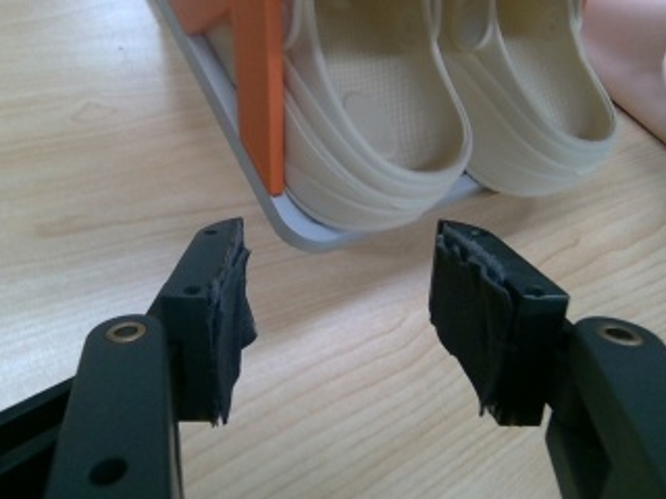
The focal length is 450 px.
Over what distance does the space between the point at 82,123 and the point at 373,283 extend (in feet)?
0.539

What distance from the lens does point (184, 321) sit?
0.074 m

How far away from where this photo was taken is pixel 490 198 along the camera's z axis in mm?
300

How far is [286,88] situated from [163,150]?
0.070 metres

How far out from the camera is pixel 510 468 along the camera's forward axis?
0.731 feet

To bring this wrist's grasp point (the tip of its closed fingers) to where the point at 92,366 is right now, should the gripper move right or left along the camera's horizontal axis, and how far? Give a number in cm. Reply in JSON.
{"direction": "left", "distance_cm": 3.4}

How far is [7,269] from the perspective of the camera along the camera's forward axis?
0.169 meters

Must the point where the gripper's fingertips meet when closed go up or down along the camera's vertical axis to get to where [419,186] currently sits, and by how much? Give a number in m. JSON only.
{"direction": "up", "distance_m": 0.029}

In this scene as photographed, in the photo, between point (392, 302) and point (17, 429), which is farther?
point (392, 302)

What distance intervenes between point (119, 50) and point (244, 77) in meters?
0.085

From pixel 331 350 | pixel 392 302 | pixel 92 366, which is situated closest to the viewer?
pixel 92 366

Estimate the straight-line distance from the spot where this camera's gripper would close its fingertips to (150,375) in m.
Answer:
0.060

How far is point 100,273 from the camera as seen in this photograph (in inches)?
7.21

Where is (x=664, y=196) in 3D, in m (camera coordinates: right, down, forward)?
(0.265, -0.043, 0.384)

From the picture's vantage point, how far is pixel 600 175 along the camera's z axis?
36.1cm

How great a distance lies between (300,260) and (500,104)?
137mm

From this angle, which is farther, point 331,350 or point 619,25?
point 619,25

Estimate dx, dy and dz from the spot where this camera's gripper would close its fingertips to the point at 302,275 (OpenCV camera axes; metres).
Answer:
(-0.016, 0.011, 0.109)

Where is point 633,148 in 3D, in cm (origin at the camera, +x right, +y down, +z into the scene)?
(25.0, -8.5, 39.8)

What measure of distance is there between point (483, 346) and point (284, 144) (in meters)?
0.149

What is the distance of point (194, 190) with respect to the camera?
0.713 ft

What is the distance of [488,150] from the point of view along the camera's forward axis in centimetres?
26.1

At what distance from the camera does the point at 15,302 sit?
16.5 centimetres

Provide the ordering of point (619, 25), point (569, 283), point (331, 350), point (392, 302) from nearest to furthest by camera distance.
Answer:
point (331, 350), point (392, 302), point (569, 283), point (619, 25)

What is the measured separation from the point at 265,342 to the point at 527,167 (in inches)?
6.74

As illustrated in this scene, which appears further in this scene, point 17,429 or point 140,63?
point 140,63

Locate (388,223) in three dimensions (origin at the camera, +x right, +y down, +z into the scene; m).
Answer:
(0.025, -0.012, 0.215)
